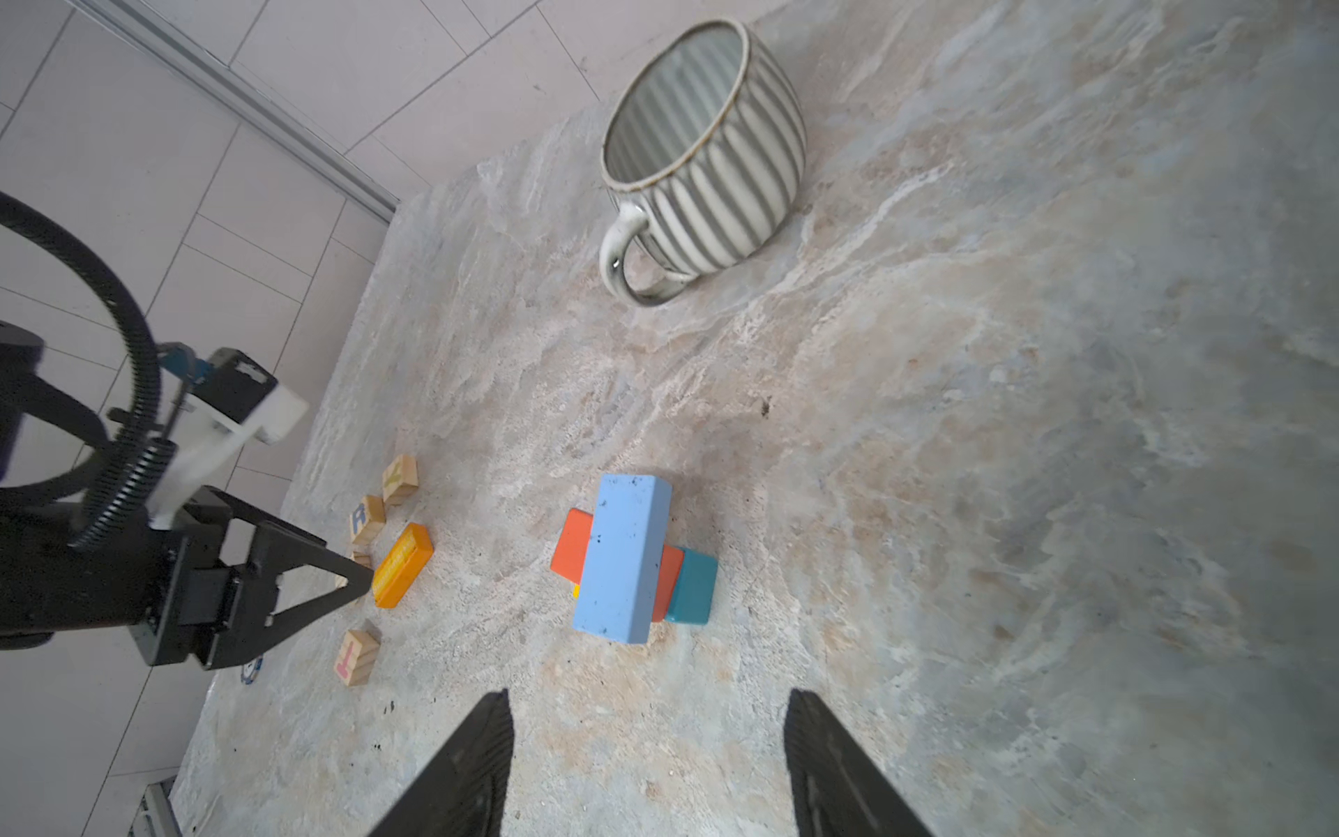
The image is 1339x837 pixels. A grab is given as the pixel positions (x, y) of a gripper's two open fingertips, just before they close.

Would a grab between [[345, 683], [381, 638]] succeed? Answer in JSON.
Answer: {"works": true}

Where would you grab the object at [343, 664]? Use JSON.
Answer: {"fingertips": [[357, 721], [365, 604]]}

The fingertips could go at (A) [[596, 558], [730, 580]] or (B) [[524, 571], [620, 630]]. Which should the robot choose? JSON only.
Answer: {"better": "A", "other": "finger_hits_object"}

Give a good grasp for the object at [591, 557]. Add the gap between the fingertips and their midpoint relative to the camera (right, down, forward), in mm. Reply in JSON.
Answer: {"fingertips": [[650, 664], [684, 474]], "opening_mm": 77, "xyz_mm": [10, 46, 206]}

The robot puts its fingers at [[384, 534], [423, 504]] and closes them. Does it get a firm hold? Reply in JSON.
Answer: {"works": false, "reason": "misses"}

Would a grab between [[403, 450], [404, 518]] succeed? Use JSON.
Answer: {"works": true}

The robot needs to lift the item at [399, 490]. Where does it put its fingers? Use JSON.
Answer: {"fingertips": [[400, 449], [409, 519]]}

